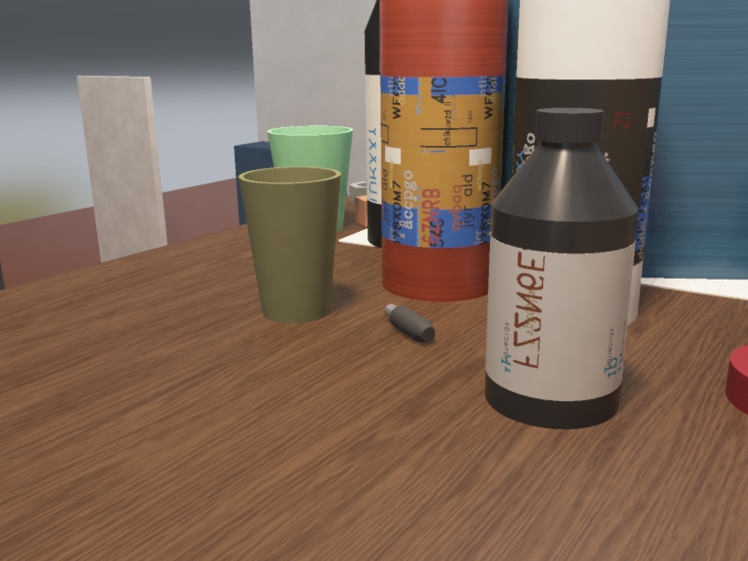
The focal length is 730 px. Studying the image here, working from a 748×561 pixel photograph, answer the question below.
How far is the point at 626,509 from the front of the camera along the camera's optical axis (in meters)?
0.29

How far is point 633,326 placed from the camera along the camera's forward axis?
0.47 m

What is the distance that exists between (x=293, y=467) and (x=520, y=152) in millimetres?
253

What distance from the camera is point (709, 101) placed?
1.719 ft

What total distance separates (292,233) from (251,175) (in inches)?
2.35

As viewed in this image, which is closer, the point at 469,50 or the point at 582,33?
the point at 582,33

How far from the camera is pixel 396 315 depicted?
46.7cm

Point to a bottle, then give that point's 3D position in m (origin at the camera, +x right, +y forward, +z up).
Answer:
(560,280), at (0.083, 0.327, 0.000)

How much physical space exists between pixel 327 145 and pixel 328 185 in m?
0.23

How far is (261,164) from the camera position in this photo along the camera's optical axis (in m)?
2.92

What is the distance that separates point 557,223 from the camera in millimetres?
320

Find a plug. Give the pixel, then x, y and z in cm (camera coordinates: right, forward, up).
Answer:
(410, 323), at (2.3, 45.2, -2.6)

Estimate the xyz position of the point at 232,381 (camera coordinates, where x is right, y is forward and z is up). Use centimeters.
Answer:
(-7.8, 40.4, -5.5)

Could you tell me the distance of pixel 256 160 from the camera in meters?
2.92

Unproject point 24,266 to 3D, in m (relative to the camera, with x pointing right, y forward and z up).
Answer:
(-1.847, 3.880, 0.077)

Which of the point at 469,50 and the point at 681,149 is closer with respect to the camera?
the point at 469,50

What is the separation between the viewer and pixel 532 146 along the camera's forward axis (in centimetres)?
45.3

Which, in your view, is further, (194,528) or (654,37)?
(654,37)

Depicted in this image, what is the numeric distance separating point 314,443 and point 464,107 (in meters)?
0.25
